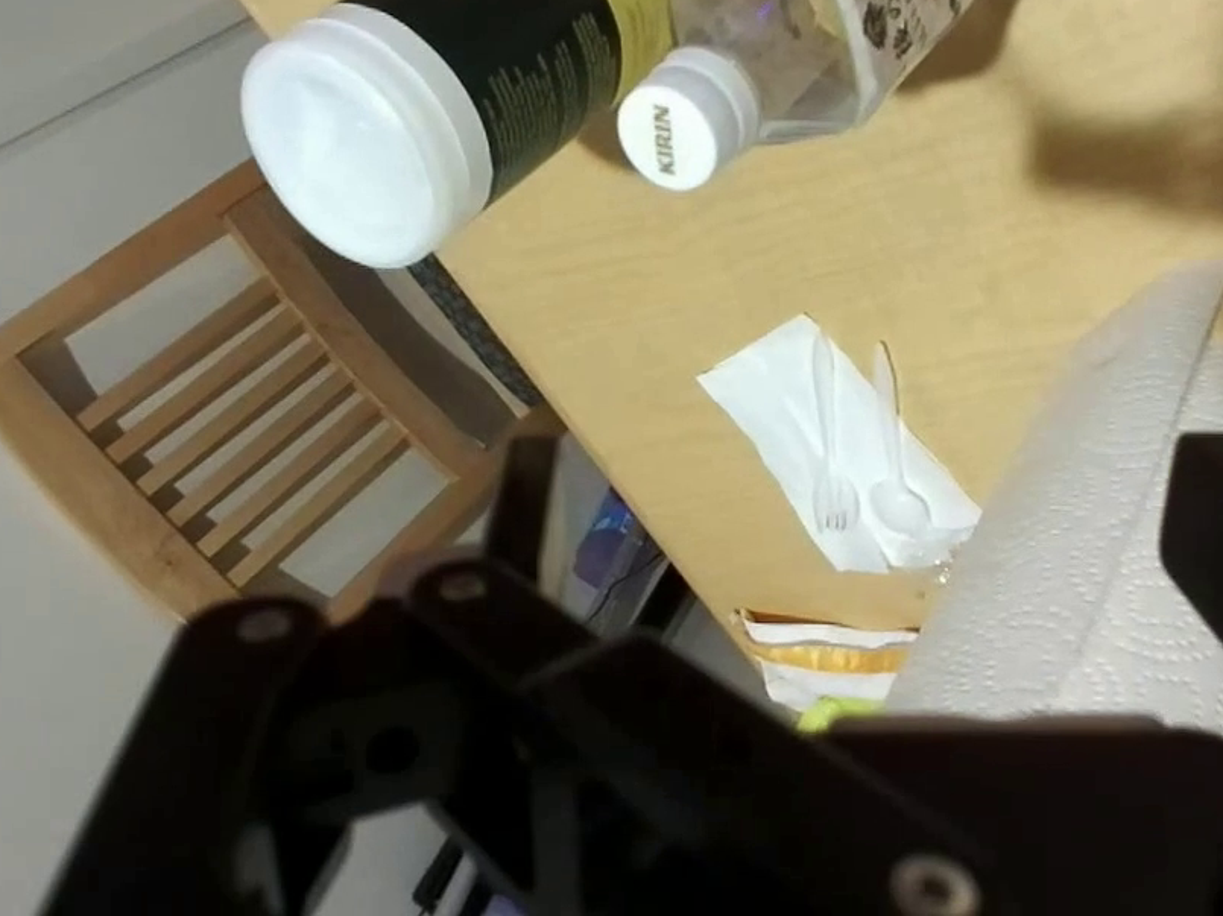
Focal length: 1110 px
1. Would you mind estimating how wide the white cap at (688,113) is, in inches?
Roughly 1.4 in.
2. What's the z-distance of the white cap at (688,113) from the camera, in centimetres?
It's about 27.2 cm away.
